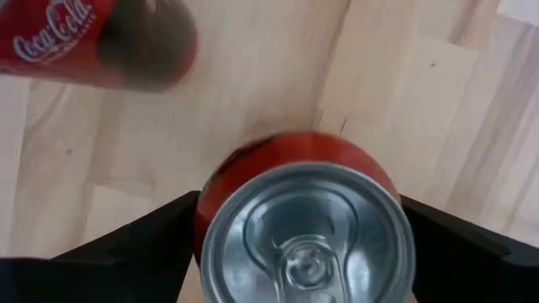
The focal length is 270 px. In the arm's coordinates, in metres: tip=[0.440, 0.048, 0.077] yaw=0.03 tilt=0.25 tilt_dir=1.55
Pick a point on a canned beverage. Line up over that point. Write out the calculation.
Canned beverage: pixel (304, 240)
Going straight down, the gripper lands at: (293, 199)
Offset right in the image ≈ -0.001 m
Offset up in the image ≈ 0.001 m
Image right, in the arm's axes = (cos(yaw), sin(yaw)) = (cos(0.03), sin(0.03)) = (1.000, 0.030)
Image up, in the arm's axes = (-sin(yaw), cos(yaw)) = (-0.030, 1.000)
Move = offset right × image right + offset up × image up = -0.001 × (1.000, 0.030) + 0.001 × (-0.030, 1.000) = (-0.001, 0.001) m
Goal = tip + move = (0.440, 0.048) + (-0.001, 0.001) = (0.439, 0.049) m
Distance to move = √((-0.001)² + 0.001²) = 0.001 m
Lined up before moving (within 0.02 m)? 0.001 < 0.02, so yes
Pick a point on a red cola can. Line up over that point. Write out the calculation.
Red cola can: pixel (111, 43)
Going straight down, the gripper lands at: (293, 199)
Offset right in the image ≈ -0.062 m
Offset up in the image ≈ 0.057 m
Image right, in the arm's axes = (cos(yaw), sin(yaw)) = (cos(0.03), sin(0.03)) = (1.000, 0.030)
Image up, in the arm's axes = (-sin(yaw), cos(yaw)) = (-0.030, 1.000)
Move = offset right × image right + offset up × image up = -0.062 × (1.000, 0.030) + 0.057 × (-0.030, 1.000) = (-0.064, 0.055) m
Goal = tip + move = (0.440, 0.048) + (-0.064, 0.055) = (0.376, 0.103) m
Distance to move = √((-0.064)² + 0.055²) = 0.084 m
Lined up before moving (within 0.02 m)? 0.084 ≥ 0.02, so no
